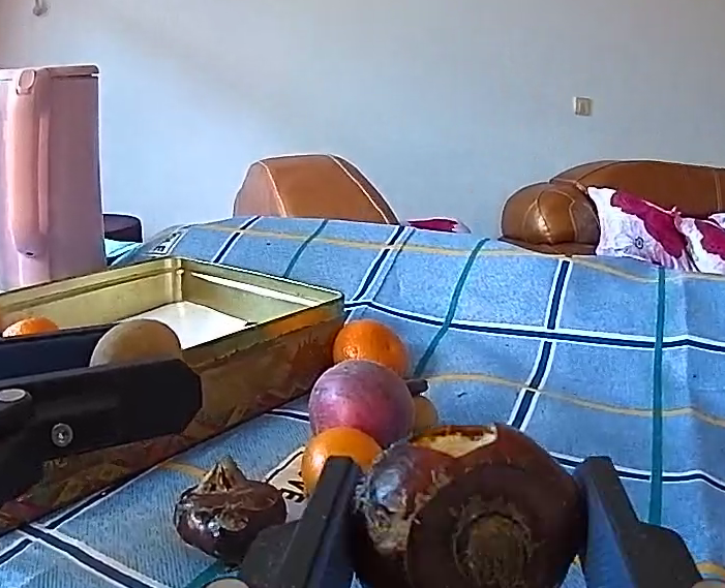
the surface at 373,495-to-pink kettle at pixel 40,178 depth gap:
404 millimeters
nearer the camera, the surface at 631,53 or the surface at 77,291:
the surface at 77,291
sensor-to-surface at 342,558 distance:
98 millimeters
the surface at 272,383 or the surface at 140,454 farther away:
the surface at 272,383
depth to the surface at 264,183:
1727 millimeters
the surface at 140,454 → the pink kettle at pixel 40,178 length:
333 millimeters
